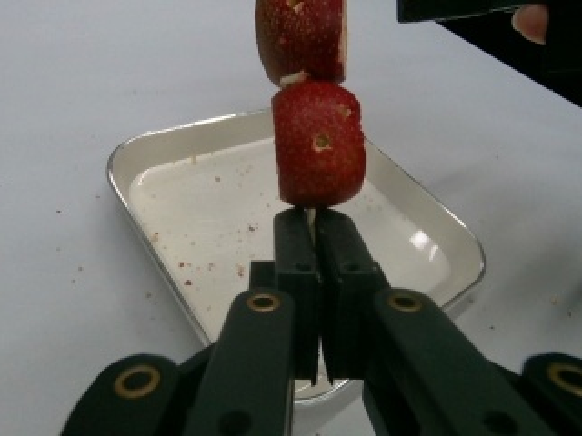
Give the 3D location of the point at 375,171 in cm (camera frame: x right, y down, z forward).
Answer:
(5.1, -2.8, 24.2)

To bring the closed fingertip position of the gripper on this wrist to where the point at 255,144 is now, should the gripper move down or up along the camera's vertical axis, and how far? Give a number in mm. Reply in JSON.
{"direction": "up", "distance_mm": 53}

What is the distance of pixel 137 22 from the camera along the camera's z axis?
31.8cm

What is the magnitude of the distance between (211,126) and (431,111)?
0.21m

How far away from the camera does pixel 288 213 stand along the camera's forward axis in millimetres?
102

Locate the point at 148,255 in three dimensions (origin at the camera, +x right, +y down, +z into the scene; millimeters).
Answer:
(-63, 17, 172)

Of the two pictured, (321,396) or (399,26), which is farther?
(399,26)

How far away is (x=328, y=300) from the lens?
0.269 ft

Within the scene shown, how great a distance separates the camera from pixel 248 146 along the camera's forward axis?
0.24 m

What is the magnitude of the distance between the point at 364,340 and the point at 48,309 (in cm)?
12.7

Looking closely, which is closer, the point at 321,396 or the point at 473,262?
the point at 321,396

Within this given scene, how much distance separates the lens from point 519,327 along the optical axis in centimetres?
20.0

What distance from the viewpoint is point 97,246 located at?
16.8cm

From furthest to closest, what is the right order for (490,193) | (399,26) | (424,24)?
(424,24), (399,26), (490,193)

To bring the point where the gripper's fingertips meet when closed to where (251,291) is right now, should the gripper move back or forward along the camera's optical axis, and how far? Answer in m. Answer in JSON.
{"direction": "back", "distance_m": 0.039}

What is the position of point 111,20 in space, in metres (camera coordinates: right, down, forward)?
(-0.145, -0.159, 0.309)

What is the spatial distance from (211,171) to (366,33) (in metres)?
0.30

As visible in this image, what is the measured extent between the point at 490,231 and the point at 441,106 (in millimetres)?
149

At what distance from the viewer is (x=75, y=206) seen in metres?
0.18

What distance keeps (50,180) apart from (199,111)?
0.10 meters

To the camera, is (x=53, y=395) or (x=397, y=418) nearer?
(x=397, y=418)

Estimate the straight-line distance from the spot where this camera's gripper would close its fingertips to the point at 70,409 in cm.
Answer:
9.4

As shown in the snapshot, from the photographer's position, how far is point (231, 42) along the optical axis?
1.102 ft

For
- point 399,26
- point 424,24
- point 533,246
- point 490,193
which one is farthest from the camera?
point 424,24

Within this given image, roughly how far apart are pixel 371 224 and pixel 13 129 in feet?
0.66

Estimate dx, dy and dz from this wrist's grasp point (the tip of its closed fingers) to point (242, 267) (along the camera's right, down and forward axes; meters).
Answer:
(-0.025, 0.015, 0.063)

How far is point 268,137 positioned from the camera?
0.815 ft
